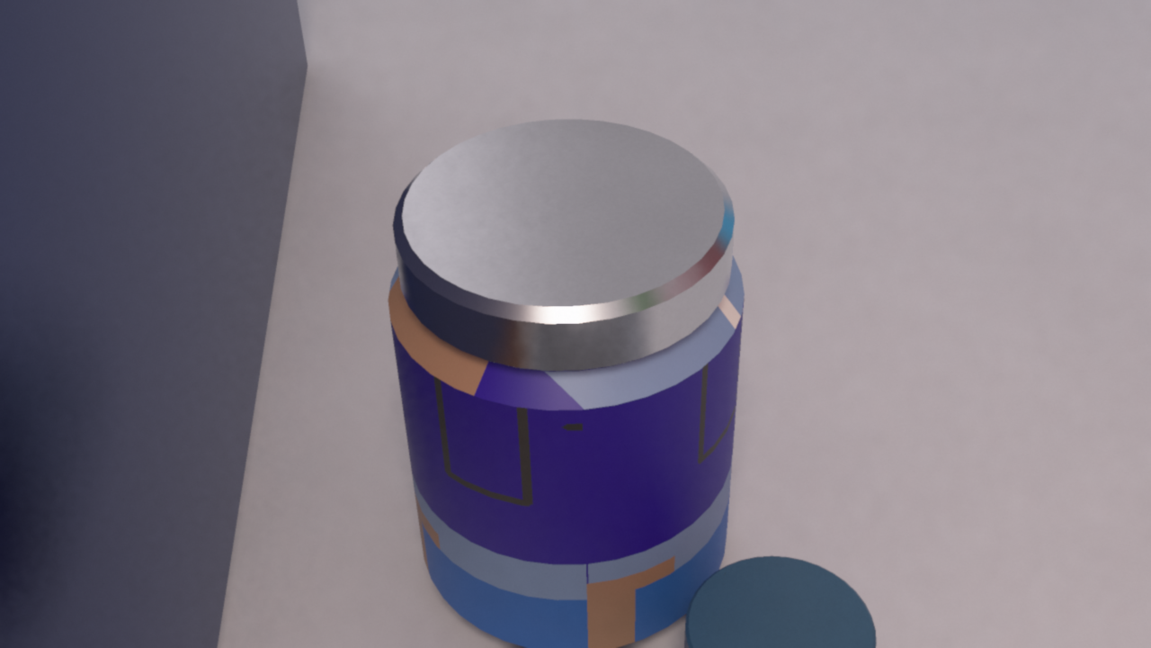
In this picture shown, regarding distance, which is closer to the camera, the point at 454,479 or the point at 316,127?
the point at 454,479

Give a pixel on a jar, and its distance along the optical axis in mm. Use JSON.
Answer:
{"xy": [568, 377], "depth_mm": 249}

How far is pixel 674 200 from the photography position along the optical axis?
10.34 inches

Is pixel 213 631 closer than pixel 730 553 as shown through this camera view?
Yes

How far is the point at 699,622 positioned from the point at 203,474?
11.2 centimetres

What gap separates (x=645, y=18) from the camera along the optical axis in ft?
1.708

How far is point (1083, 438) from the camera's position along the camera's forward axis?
0.348 meters

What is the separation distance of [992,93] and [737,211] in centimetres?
11.4

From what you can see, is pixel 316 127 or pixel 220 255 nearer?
pixel 220 255

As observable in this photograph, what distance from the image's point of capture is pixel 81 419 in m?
0.220

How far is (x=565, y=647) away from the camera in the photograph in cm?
29.3

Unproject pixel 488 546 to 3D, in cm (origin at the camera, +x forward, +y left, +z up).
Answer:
(27.9, 1.7, -4.5)

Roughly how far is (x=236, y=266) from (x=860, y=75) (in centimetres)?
24.1

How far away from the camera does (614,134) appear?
0.281m

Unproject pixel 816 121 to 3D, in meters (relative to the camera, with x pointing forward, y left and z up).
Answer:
(0.463, -0.080, 0.067)

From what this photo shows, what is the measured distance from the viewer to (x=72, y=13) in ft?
0.749

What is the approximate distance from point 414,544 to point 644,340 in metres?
0.107

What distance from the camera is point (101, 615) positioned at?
0.224m
